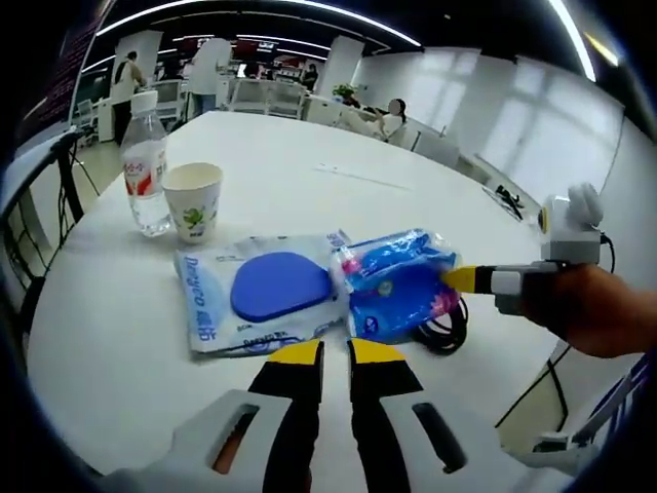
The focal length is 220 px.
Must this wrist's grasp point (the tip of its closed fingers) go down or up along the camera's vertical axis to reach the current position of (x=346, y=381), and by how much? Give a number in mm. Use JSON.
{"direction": "down", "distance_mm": 72}

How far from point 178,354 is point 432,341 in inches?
10.40

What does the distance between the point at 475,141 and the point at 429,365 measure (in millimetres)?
3203

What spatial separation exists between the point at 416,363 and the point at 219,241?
27.3 cm

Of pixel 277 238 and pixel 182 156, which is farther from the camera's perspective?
pixel 182 156

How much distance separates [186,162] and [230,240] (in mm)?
279

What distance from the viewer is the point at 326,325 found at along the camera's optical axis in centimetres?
20.4

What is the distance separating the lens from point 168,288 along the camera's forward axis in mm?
175

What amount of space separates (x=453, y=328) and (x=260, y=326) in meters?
0.236

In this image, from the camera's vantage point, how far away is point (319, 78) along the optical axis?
480.5cm

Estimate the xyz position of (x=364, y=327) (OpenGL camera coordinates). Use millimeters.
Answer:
(28, -79, -202)

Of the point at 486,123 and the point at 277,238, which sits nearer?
the point at 277,238

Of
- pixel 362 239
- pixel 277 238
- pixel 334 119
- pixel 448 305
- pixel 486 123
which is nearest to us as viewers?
pixel 448 305

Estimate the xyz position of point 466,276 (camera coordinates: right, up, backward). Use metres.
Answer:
(0.131, -0.030, -0.189)

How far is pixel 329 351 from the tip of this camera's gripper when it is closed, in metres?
0.081

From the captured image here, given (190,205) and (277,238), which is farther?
(277,238)

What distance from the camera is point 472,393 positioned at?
0.179 meters

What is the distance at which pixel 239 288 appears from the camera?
198 mm

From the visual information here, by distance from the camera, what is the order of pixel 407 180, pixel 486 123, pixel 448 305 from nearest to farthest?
pixel 448 305
pixel 407 180
pixel 486 123

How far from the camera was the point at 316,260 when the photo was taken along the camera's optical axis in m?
0.260

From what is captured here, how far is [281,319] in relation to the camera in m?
0.194

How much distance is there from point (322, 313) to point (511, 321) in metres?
0.368

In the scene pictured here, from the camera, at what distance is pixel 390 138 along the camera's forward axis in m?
2.987

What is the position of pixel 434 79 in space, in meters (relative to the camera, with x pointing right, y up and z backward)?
(1.807, 3.048, -2.800)

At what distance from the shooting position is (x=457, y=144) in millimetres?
2597

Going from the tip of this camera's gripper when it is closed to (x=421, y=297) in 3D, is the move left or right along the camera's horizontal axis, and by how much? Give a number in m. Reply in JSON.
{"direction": "right", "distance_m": 0.096}

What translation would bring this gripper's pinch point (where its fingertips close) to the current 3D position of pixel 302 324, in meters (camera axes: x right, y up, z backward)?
(-0.029, -0.024, -0.073)
